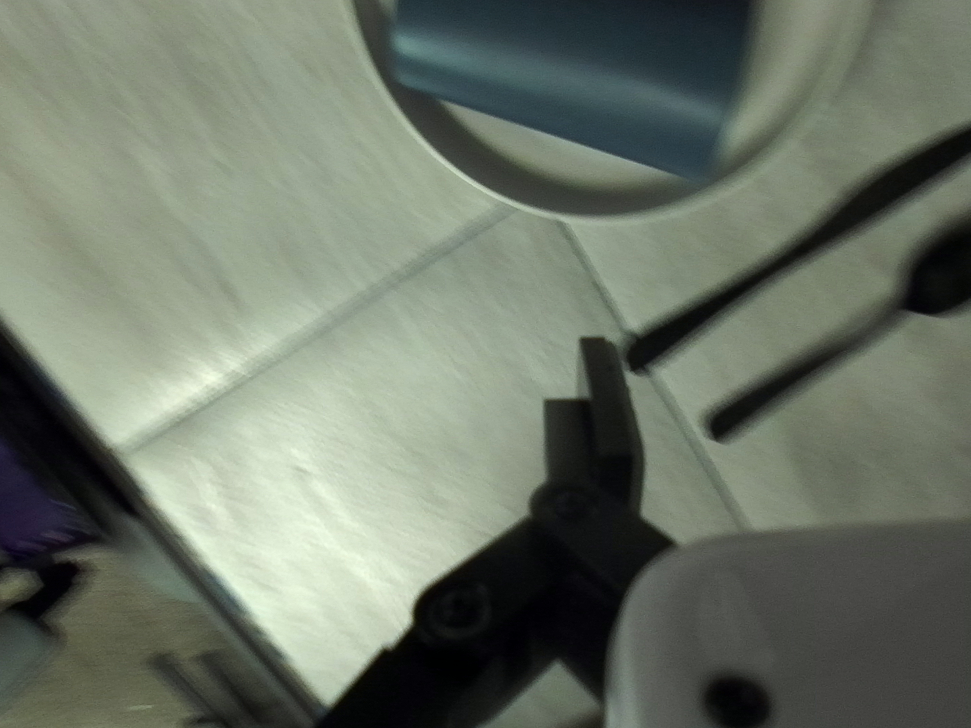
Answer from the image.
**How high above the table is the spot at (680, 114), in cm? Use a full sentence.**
The spot at (680, 114) is 5.9 cm above the table.

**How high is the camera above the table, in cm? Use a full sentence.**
The camera is 40.0 cm above the table.

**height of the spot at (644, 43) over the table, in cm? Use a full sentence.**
Measured up from the table, the spot at (644, 43) is at 5.8 cm.

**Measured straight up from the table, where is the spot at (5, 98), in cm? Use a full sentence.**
Measured up from the table, the spot at (5, 98) is at 0.0 cm.

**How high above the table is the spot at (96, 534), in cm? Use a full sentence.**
The spot at (96, 534) is 1.7 cm above the table.

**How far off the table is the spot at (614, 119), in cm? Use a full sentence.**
The spot at (614, 119) is 5.0 cm above the table.

